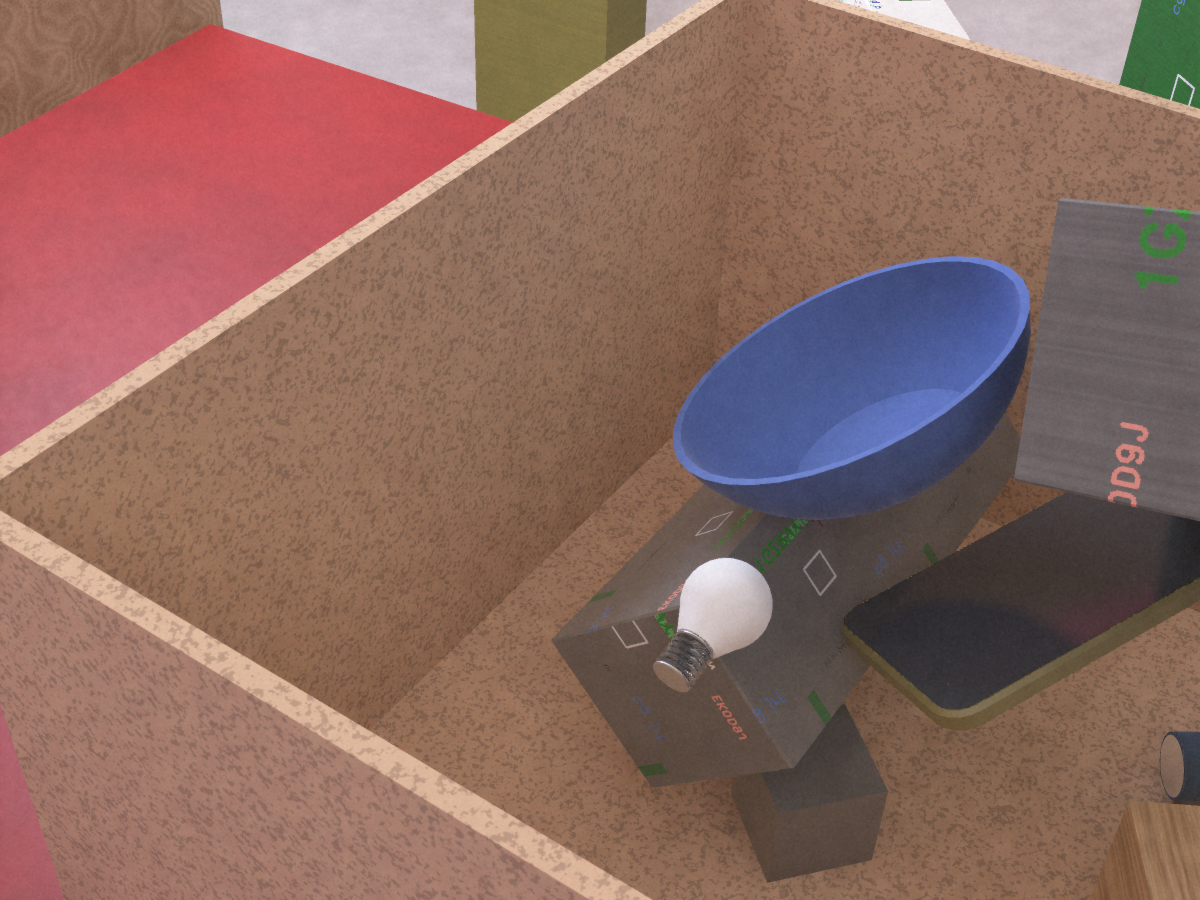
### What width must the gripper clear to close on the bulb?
24 mm

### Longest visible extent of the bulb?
39 mm

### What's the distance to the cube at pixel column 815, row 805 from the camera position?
546 mm

